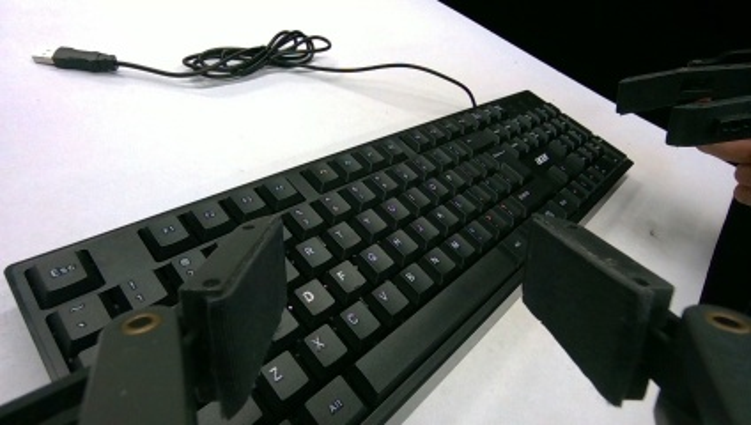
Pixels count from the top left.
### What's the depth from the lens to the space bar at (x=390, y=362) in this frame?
Around 15.4cm.

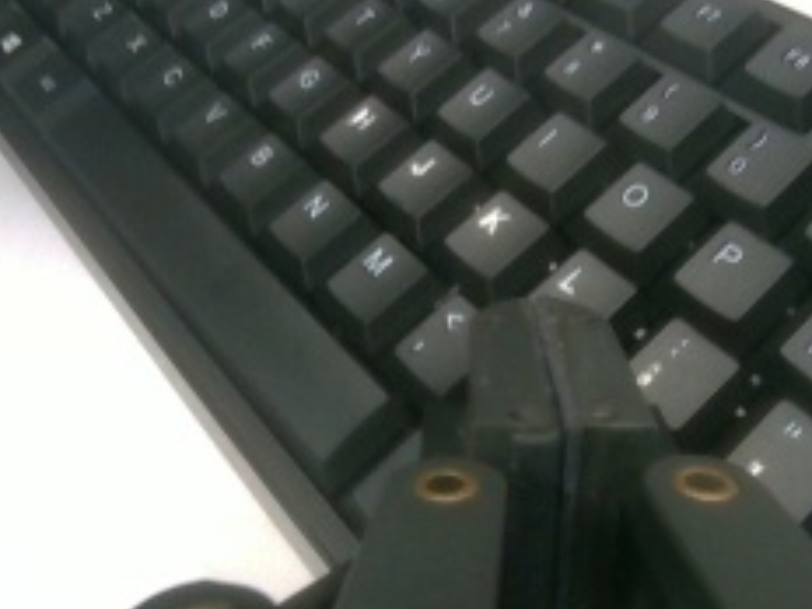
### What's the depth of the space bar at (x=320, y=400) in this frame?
Around 12.1cm.

